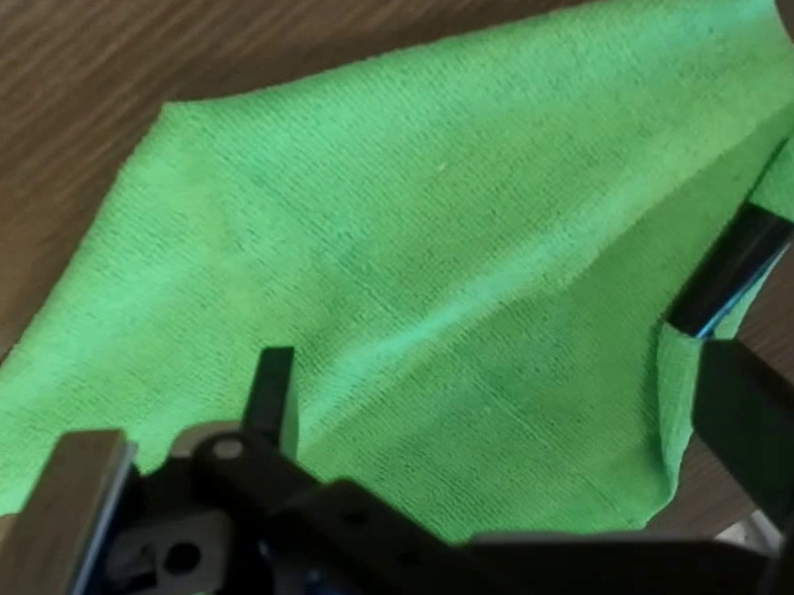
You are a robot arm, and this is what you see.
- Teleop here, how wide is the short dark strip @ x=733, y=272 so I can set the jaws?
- About 1.9 centimetres
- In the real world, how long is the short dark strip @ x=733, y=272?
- About 5.2 centimetres
